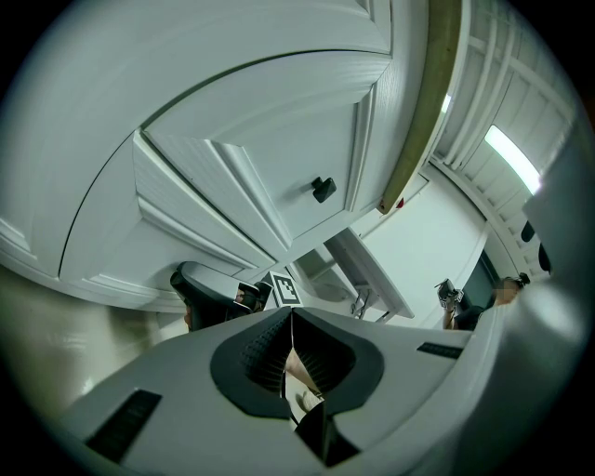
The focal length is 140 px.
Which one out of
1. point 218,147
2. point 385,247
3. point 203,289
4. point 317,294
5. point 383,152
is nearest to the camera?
point 218,147

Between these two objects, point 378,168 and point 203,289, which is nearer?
point 203,289

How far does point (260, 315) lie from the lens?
3.46 inches

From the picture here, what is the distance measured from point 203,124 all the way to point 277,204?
116 mm

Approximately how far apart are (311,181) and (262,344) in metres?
0.166

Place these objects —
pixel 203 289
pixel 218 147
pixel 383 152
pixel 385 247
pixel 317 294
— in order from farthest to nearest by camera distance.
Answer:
pixel 385 247 → pixel 317 294 → pixel 383 152 → pixel 203 289 → pixel 218 147

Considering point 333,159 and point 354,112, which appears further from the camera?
point 333,159

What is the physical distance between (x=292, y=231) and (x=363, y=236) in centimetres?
118.0

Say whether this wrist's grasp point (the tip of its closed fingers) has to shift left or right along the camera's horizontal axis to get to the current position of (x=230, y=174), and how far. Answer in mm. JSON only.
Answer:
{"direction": "left", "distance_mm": 65}

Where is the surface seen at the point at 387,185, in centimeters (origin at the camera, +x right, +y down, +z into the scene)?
(21.3, -11.8, 29.1)

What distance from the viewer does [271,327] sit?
0.075m

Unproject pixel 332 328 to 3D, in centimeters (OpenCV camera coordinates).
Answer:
(1.9, 5.1, 6.7)

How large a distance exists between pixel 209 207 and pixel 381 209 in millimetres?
400

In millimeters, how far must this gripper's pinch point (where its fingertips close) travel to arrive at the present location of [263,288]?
113

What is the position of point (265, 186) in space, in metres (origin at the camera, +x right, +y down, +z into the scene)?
(-0.034, -0.051, 0.139)

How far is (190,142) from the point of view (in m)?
0.071

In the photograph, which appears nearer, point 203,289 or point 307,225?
point 203,289

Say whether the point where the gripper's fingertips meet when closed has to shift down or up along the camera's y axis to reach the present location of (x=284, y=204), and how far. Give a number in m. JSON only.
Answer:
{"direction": "up", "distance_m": 0.093}

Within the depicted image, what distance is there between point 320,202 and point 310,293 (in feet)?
1.694

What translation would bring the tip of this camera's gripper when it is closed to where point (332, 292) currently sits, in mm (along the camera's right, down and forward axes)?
(185, 267, 627)

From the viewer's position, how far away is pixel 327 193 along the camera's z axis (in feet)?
0.555

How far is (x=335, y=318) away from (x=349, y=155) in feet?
0.579

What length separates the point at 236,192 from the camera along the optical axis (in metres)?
0.124

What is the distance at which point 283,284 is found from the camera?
232 millimetres

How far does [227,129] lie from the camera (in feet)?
0.258

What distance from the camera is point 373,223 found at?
1.265 metres

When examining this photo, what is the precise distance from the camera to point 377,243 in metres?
1.196
